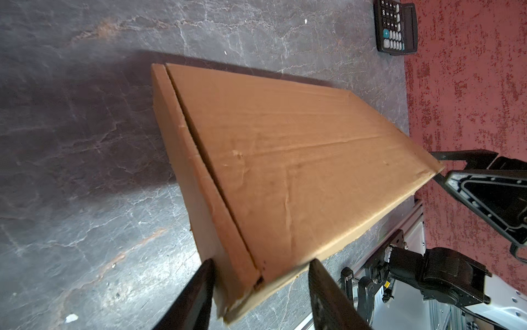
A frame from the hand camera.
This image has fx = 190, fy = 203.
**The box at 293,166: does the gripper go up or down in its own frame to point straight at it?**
Up.

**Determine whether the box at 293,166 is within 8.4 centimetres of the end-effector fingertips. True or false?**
True.

